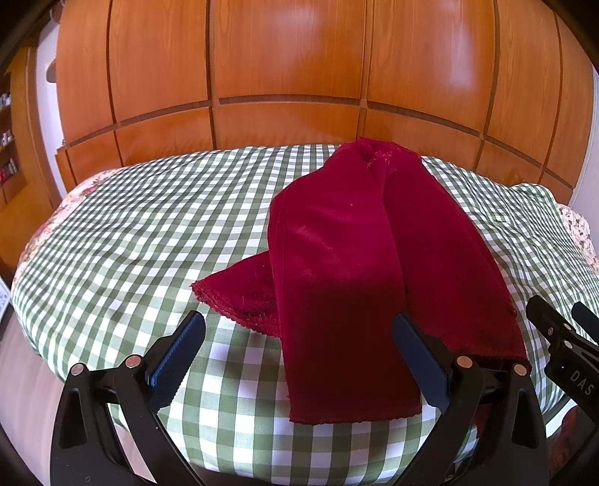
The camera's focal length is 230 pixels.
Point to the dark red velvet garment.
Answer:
x=348, y=262
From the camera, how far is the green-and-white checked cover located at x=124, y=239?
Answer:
26.7 cm
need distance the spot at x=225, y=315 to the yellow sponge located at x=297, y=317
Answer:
Not in view
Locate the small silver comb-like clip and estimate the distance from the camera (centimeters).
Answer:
Not visible
